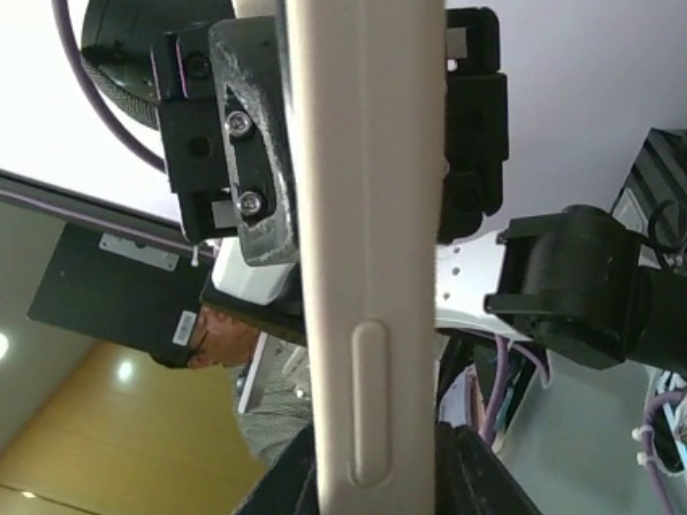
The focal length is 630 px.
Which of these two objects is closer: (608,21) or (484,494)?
(484,494)

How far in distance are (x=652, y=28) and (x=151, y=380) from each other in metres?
4.059

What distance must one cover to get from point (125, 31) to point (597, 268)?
10.98 inches

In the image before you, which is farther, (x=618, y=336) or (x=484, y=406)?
(x=484, y=406)

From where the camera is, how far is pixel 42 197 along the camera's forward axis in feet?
2.702

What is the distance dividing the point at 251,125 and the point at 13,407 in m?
4.117

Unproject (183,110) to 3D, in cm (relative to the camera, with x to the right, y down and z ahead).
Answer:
(-4.8, -4.4, 19.0)

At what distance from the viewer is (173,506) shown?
3.757 metres

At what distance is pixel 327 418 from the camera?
64 millimetres

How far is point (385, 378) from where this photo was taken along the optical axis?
0.203ft

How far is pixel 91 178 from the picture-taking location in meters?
0.815

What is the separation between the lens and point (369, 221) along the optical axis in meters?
0.056

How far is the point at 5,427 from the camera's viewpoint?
3735mm

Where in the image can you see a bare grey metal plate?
(259,162)

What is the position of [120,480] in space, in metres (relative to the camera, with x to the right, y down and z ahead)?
(-1.307, 1.309, 3.811)

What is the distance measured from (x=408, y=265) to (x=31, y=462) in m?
4.339

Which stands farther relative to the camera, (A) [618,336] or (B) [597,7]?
(B) [597,7]

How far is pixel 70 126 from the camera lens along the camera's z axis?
30.63 inches
